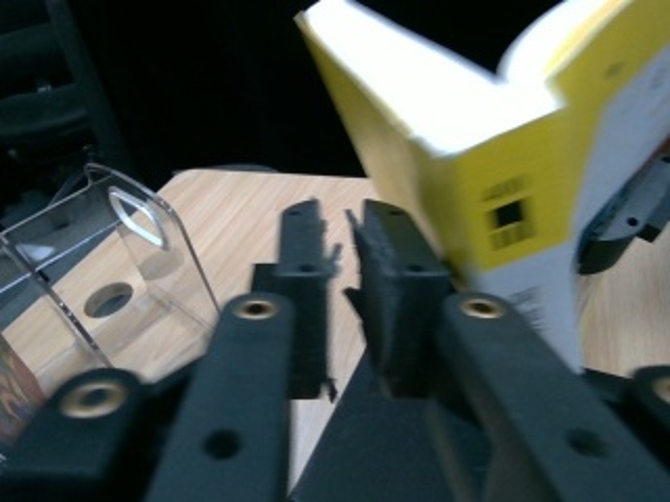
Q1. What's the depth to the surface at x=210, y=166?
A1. 159.2 cm

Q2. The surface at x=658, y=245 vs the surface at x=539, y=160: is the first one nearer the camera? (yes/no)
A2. no

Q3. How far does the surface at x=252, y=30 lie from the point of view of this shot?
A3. 119.1 cm

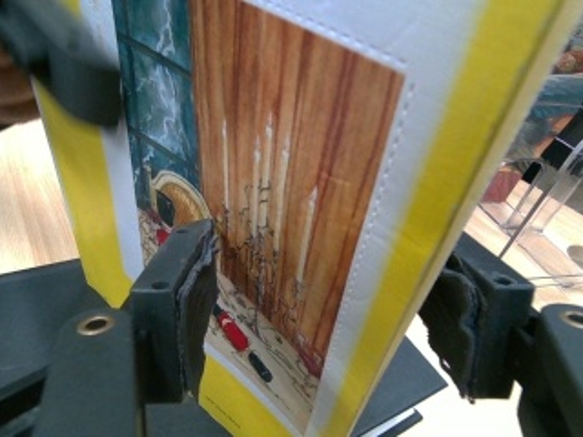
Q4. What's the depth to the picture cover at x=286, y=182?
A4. 8.7 cm

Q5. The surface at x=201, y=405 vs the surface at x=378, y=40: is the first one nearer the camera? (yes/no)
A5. no

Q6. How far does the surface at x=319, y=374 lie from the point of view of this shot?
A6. 10.8 cm

